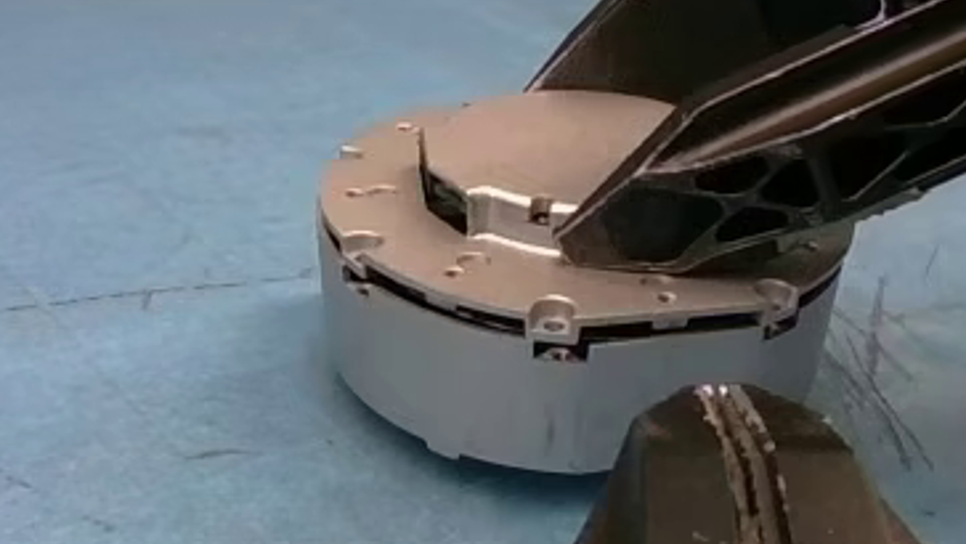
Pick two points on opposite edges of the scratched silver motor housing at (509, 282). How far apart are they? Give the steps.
Real span ≈ 8.4 cm
Endpoints: (322, 282), (834, 282)
Span in the image = 834 − 322 = 512 px
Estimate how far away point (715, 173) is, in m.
0.146
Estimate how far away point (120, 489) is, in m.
0.158
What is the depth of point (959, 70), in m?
0.141
